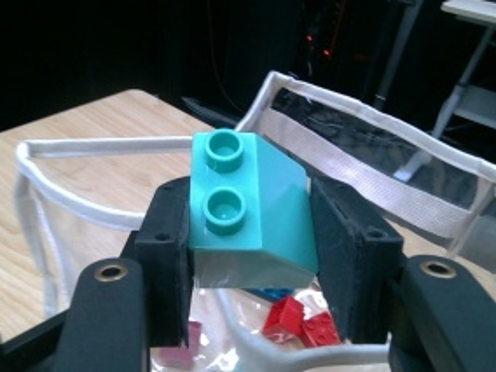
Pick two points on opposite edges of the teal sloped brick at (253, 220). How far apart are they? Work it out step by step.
True size ≈ 4.0 cm
Endpoints: (253, 133), (253, 287)
Apparent size = 287 − 133 = 154 px
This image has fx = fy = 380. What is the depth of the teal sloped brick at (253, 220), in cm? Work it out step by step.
Depth = focal length × true size ÷ apparent size = 380 × 4.0 ÷ 154 = 9.9 cm
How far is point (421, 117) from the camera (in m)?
1.968
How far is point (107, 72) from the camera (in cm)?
161.0
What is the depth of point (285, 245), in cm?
9.1
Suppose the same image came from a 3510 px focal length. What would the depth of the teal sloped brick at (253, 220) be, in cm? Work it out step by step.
Depth = focal length × true size ÷ apparent size = 3510 × 4.0 ÷ 154 = 91.2 cm
